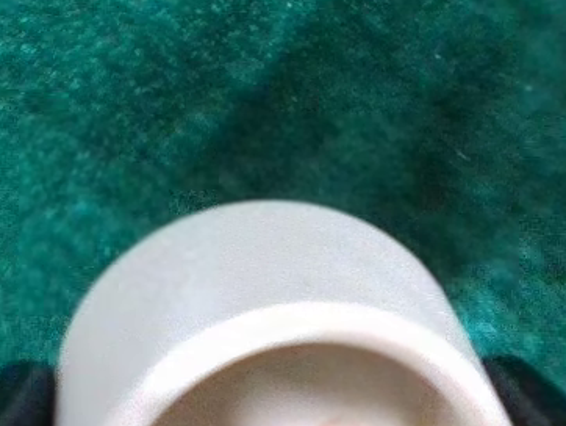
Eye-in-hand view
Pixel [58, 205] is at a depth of 181 millimetres.
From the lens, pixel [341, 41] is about 172 millimetres away.
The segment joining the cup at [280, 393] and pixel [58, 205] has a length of 80 millimetres.
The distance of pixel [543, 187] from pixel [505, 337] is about 32 millimetres.
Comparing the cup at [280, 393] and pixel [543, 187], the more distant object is pixel [543, 187].
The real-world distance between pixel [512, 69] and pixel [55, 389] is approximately 107 millimetres.
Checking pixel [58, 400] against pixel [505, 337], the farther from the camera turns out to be pixel [505, 337].
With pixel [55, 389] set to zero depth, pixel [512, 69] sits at 69 millimetres.
